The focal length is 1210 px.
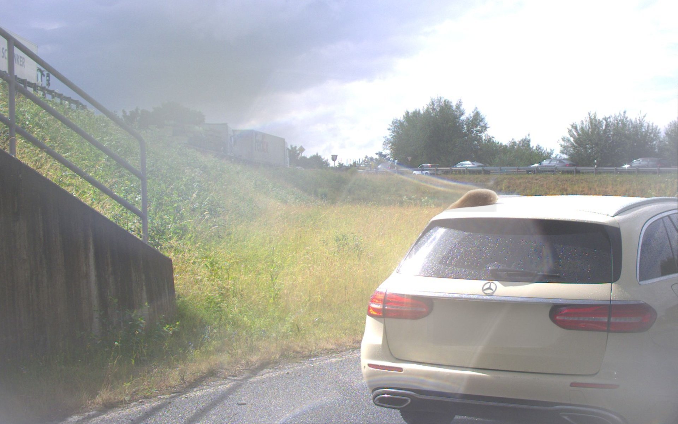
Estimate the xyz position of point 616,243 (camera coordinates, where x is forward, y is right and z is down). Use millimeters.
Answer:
(6328, 1463, 186)

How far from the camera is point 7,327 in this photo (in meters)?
10.7

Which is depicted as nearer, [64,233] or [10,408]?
[10,408]

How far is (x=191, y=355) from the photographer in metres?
11.2

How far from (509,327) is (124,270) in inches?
260

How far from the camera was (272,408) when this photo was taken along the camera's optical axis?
8.37m

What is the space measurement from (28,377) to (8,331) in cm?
164

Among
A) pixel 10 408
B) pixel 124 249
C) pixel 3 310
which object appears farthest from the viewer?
pixel 124 249

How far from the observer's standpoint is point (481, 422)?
20.8ft

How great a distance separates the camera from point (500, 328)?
6.39m

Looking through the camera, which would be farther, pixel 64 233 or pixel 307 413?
pixel 64 233

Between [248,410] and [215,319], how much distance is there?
4.90m

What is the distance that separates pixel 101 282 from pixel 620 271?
6965 millimetres

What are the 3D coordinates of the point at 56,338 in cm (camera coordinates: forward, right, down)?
(1124, -260, 121)

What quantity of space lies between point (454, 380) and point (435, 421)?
0.28m

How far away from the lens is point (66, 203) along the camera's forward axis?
11.6m

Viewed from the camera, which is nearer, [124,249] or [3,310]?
[3,310]

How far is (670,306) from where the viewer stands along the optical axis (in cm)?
638

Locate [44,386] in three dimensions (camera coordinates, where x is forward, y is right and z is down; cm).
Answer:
(911, -220, 133)

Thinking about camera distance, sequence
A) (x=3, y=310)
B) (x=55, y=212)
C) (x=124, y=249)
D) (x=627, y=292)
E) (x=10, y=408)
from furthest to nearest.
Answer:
(x=124, y=249), (x=55, y=212), (x=3, y=310), (x=10, y=408), (x=627, y=292)

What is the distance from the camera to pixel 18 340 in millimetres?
10827

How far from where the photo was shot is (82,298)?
1160 cm

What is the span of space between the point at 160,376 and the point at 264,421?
209 centimetres
